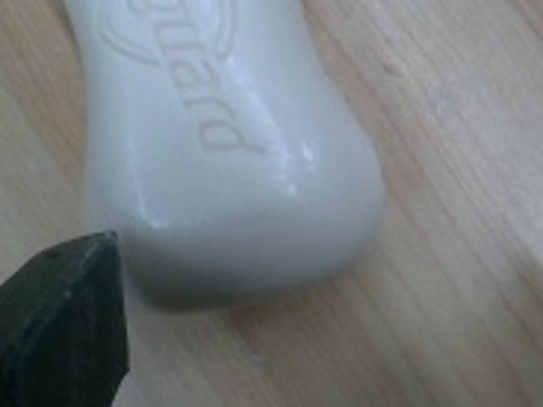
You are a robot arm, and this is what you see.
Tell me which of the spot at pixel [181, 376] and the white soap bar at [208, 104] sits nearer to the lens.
The white soap bar at [208, 104]
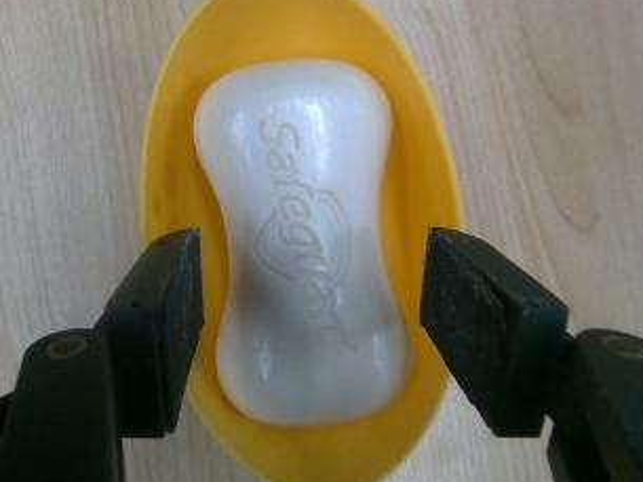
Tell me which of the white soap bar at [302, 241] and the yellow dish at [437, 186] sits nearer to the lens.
The white soap bar
